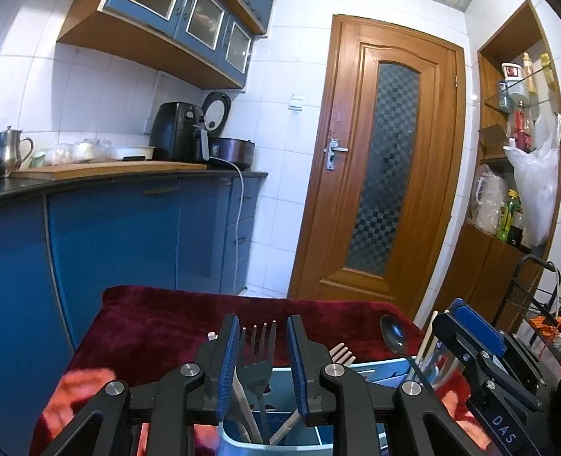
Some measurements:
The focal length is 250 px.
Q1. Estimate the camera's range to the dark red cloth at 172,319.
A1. The camera is separated from the dark red cloth at 172,319 by 34.2cm.

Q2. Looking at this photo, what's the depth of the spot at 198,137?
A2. Relative to the camera, the spot at 198,137 sits at a depth of 102.9cm.

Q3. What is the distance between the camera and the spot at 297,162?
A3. Relative to the camera, the spot at 297,162 sits at a depth of 145.9cm.

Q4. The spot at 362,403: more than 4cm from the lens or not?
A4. Yep.

